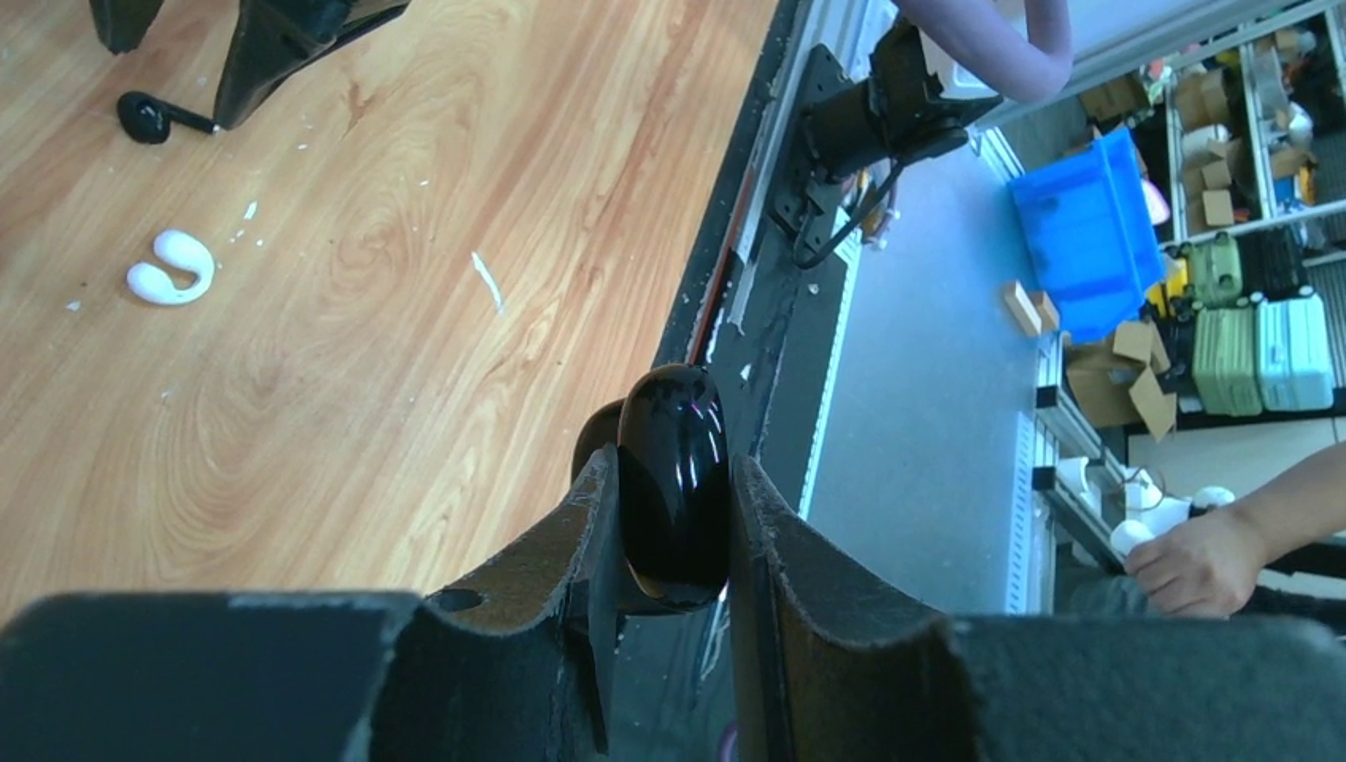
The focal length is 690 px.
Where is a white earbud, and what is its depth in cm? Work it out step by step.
Position in the image: (180, 250)
Edges: (150, 300), (200, 241)
Apparent size = √((200 − 150)² + (300 − 241)²) = 77 px
Actual size ≈ 2.8 cm
Depth = focal length × actual size ÷ apparent size = 690 × 2.8 ÷ 77 = 25.1 cm
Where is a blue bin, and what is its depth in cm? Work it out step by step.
Position in the image: (1081, 197)
Edges: (1068, 158), (1119, 323)
Apparent size = √((1119 − 1068)² + (323 − 158)²) = 173 px
Actual size ≈ 21.3 cm
Depth = focal length × actual size ÷ apparent size = 690 × 21.3 ÷ 173 = 85.0 cm
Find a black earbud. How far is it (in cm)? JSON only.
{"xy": [146, 115], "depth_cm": 25.2}
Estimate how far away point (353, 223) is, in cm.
30.8
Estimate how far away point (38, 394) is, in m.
0.227
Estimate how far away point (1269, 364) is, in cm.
326.4
